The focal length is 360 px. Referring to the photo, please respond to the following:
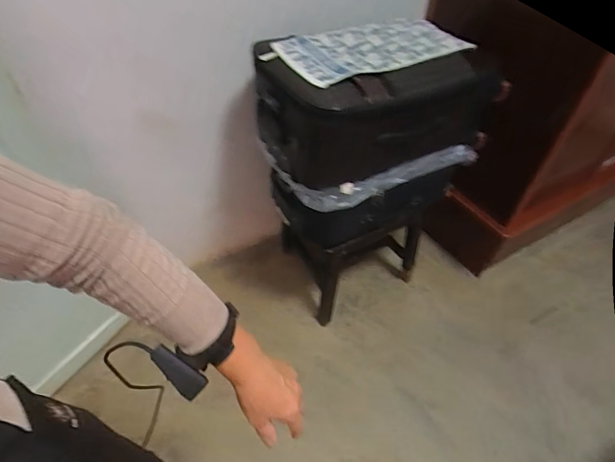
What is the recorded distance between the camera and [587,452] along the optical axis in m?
1.044

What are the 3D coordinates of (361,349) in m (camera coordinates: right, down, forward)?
(0.194, 0.425, 1.297)

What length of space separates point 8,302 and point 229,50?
954mm

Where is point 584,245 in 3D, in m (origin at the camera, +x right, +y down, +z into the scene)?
(1.141, 0.061, 1.491)

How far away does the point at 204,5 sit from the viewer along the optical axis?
92.7 centimetres

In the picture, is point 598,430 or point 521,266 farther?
point 521,266

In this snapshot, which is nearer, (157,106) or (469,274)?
(157,106)

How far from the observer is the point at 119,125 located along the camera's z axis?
1.249 meters

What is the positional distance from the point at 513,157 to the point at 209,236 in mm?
1165

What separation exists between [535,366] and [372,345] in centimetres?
54.8

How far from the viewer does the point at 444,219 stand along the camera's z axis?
128.0 centimetres

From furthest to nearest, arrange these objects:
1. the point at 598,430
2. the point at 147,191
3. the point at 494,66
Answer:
1. the point at 147,191
2. the point at 598,430
3. the point at 494,66

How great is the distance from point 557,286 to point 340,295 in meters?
0.850

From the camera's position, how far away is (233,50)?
92.0 centimetres

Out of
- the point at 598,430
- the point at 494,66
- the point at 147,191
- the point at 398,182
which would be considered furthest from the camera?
the point at 147,191

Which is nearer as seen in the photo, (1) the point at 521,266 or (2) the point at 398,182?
(2) the point at 398,182

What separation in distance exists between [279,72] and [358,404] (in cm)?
101.9

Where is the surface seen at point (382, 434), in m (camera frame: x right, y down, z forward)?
(0.232, 0.628, 1.122)

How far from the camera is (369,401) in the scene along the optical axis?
118.9 centimetres

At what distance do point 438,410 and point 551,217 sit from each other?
0.789 metres

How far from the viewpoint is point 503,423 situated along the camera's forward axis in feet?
3.677

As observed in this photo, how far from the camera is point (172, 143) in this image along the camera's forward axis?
124.0 cm

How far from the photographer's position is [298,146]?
847 millimetres
